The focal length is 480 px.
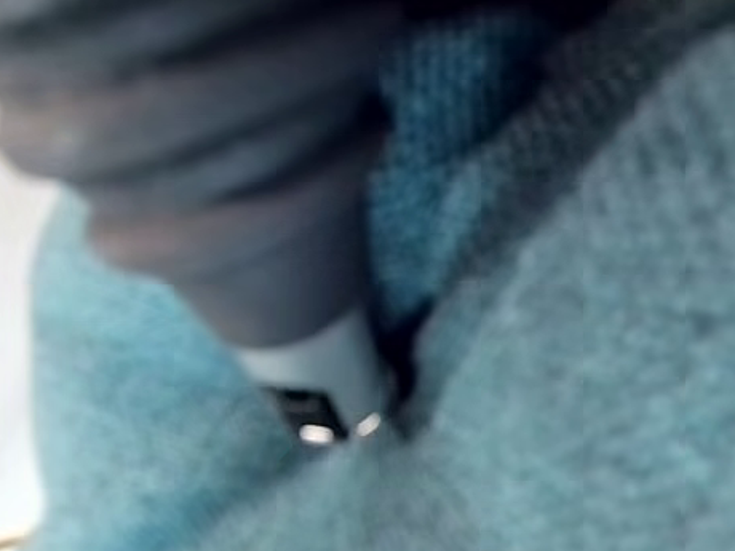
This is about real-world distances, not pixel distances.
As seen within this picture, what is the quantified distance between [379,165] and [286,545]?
0.075m

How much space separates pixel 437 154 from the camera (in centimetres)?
7.1

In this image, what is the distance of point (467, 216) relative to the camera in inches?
2.86

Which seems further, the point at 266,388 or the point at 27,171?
the point at 266,388

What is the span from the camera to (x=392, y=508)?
0.081m

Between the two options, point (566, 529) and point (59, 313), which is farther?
point (59, 313)

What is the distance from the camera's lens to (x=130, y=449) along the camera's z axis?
96mm

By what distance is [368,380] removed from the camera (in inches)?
3.26

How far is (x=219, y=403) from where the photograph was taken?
9.6 cm

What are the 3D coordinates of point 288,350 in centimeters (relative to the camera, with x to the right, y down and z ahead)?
(-1.2, 1.1, 7.1)

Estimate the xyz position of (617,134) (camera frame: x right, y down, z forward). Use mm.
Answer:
(31, -17, 60)

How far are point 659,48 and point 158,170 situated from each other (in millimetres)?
61

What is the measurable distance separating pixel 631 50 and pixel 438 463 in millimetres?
64

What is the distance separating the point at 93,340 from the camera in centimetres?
9.0

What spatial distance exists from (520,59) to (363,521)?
79 millimetres

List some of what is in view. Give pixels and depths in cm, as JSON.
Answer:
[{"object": "blue fabric", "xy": [635, 356], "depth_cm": 5.5}]

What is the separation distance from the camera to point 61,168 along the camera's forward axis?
0.050 m
